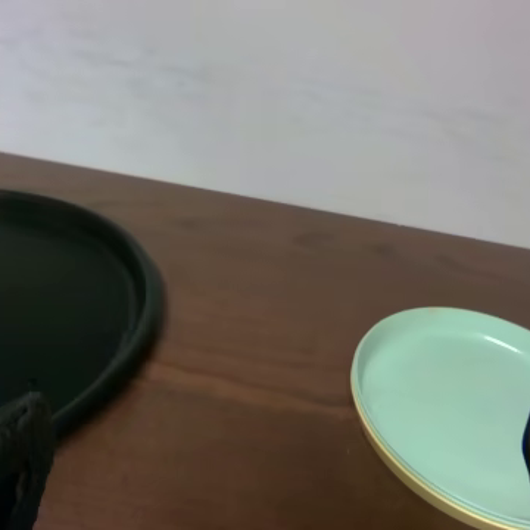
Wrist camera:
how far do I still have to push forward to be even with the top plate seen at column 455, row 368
Approx. 23.5 centimetres
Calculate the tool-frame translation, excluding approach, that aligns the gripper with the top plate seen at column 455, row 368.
13.4 centimetres to the right, 15.9 centimetres down
